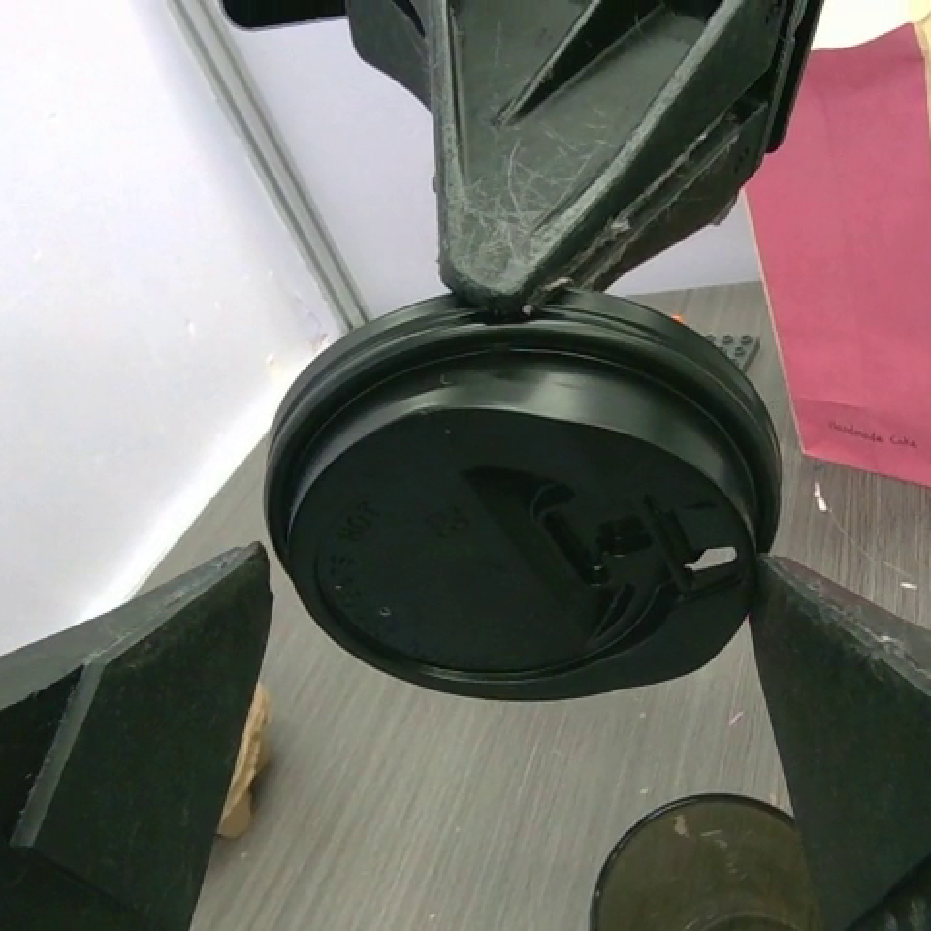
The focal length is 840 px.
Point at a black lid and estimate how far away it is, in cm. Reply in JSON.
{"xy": [526, 466], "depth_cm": 12.1}
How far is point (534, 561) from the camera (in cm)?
13.6
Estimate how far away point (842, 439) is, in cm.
53.8
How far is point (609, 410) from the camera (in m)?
0.117
